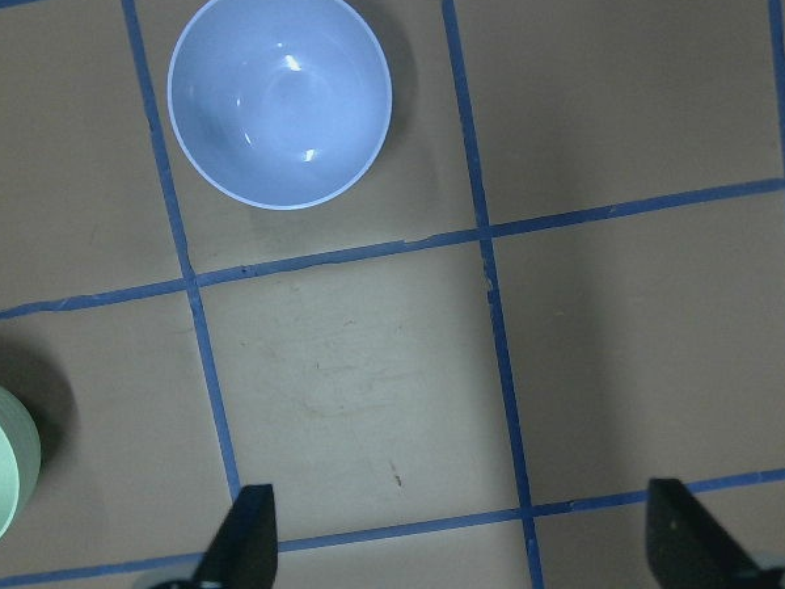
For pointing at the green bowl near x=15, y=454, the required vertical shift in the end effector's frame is down.
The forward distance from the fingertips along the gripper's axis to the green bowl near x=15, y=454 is 27.3 centimeters.
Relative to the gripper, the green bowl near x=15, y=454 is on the left.
